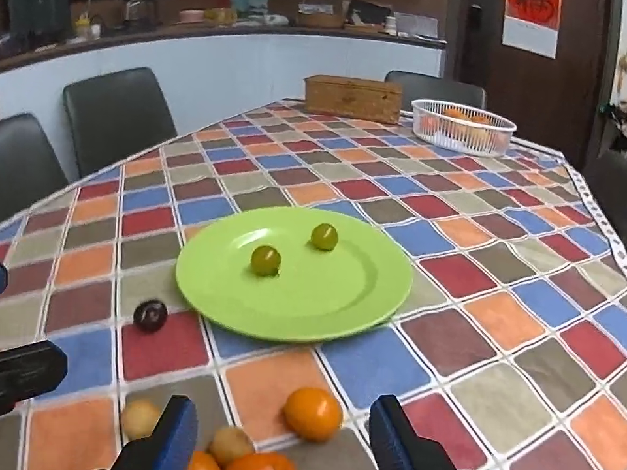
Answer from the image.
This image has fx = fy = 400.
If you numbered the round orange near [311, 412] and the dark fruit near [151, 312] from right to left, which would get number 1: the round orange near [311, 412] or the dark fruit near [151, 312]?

the round orange

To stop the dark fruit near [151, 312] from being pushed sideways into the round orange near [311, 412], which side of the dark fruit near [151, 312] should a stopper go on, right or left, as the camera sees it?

right

